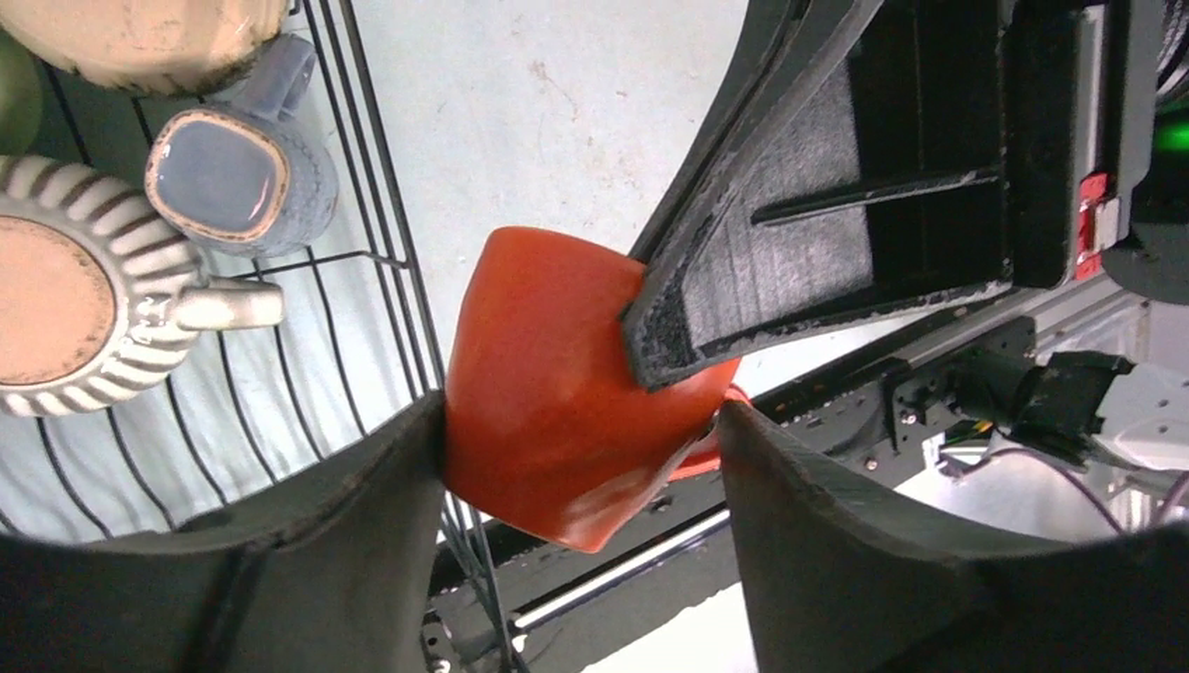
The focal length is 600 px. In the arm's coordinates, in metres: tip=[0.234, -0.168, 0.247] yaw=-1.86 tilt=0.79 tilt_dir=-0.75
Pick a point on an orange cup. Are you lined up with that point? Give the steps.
Orange cup: at (547, 379)
Where the gripper would land if it went straight down: (591, 410)
Gap right in the image ~ -0.022 m
Gap up in the image ~ 0.017 m
Image right, in the arm's axes = (cos(yaw), sin(yaw)) = (cos(-1.86), sin(-1.86)) = (-0.285, -0.958)
Image up, in the arm's axes = (-sin(yaw), cos(yaw)) = (0.958, -0.285)
Move = gap right * image right + gap up * image up = -0.022 * (-0.285, -0.958) + 0.017 * (0.958, -0.285) = (0.023, 0.016) m
New position = tip + move = (0.234, -0.168) + (0.023, 0.016) = (0.257, -0.152) m
Length of the move = sqrt(0.023**2 + 0.016**2) = 0.028 m
Lined up (within 0.02 m)? 0.028 >= 0.02, so no
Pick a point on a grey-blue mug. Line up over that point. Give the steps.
Grey-blue mug: at (239, 175)
Where the gripper would land if it went straight down: (591, 410)
Gap right in the image ~ -0.084 m
Gap up in the image ~ 0.063 m
Image right, in the arm's axes = (cos(yaw), sin(yaw)) = (cos(-1.86), sin(-1.86)) = (-0.285, -0.958)
Image up, in the arm's axes = (-sin(yaw), cos(yaw)) = (0.958, -0.285)
Move = gap right * image right + gap up * image up = -0.084 * (-0.285, -0.958) + 0.063 * (0.958, -0.285) = (0.084, 0.063) m
New position = tip + move = (0.234, -0.168) + (0.084, 0.063) = (0.318, -0.105) m
Length of the move = sqrt(0.084**2 + 0.063**2) = 0.105 m
Already lined up (within 0.02 m)? 0.105 >= 0.02, so no
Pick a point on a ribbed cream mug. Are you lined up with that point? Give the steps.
Ribbed cream mug: at (70, 302)
Where the gripper would land if it went straight down: (591, 410)
Gap right in the image ~ -0.142 m
Gap up in the image ~ 0.018 m
Image right, in the arm's axes = (cos(yaw), sin(yaw)) = (cos(-1.86), sin(-1.86)) = (-0.285, -0.958)
Image up, in the arm's axes = (-sin(yaw), cos(yaw)) = (0.958, -0.285)
Move = gap right * image right + gap up * image up = -0.142 * (-0.285, -0.958) + 0.018 * (0.958, -0.285) = (0.058, 0.131) m
New position = tip + move = (0.234, -0.168) + (0.058, 0.131) = (0.292, -0.037) m
Length of the move = sqrt(0.058**2 + 0.131**2) = 0.143 m
Lined up (within 0.02 m)? 0.143 >= 0.02, so no
